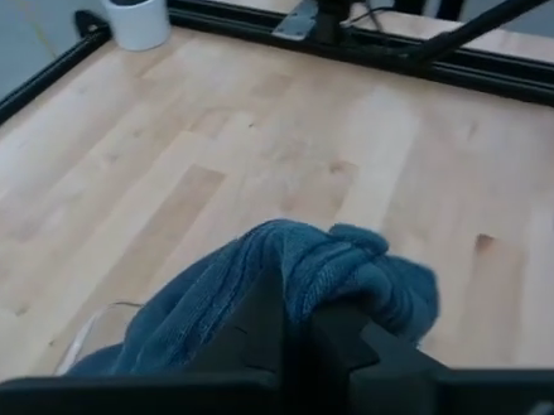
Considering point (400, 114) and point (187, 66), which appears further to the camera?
point (187, 66)

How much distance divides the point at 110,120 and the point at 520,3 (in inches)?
21.16

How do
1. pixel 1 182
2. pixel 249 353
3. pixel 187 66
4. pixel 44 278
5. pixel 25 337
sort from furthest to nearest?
pixel 187 66
pixel 1 182
pixel 44 278
pixel 25 337
pixel 249 353

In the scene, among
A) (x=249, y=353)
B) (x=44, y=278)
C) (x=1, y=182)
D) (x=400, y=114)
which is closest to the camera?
(x=249, y=353)

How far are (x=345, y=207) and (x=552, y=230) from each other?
8.47 inches

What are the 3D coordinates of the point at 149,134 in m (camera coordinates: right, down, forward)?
(-0.174, -0.100, 0.545)

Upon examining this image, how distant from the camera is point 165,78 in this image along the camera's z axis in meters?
0.626

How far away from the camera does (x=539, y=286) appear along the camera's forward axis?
41.2 centimetres

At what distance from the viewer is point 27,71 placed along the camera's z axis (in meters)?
2.171

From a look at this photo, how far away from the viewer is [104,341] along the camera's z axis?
36.3cm

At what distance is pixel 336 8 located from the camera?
0.625 meters

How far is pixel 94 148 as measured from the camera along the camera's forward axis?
20.69 inches

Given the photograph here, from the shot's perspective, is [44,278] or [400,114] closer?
[44,278]

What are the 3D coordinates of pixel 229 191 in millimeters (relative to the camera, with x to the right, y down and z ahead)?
(-58, -19, 482)

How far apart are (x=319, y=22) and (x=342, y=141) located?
228 mm

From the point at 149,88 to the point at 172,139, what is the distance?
0.127 metres

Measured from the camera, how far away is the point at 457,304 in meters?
0.397

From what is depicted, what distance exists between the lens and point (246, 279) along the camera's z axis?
0.370 feet

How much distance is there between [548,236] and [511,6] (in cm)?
27.9

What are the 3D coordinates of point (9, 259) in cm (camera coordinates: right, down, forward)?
(-29.0, 5.6, 41.5)

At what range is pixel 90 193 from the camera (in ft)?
1.560

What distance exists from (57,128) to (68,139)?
3.3 cm

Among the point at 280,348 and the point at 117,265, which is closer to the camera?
the point at 280,348
